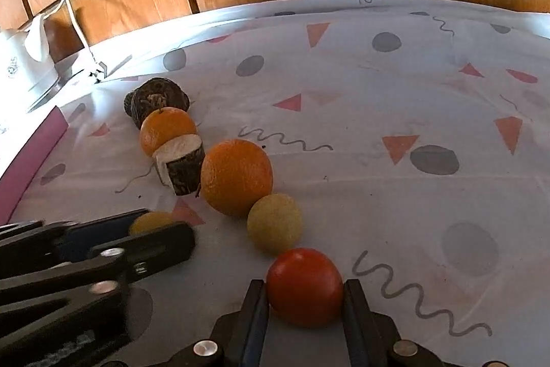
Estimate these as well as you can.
1. If only the right half of the picture were kept, would the cut stub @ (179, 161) be cropped out? Return JSON.
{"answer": "yes"}
2. Would moving the cut stub a bit to the right, as the camera sees it, bring it sideways closer to the red fruit @ (304, 282)? Return JSON.
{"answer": "yes"}
3. If a function returns true when its first argument is nearer the camera, does `check(the red fruit @ (304, 282), the cut stub)` return true? Return JSON.
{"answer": "yes"}
4. Would it be accurate to say the cut stub is farther from the camera than the red fruit @ (304, 282)? Return JSON.
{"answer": "yes"}
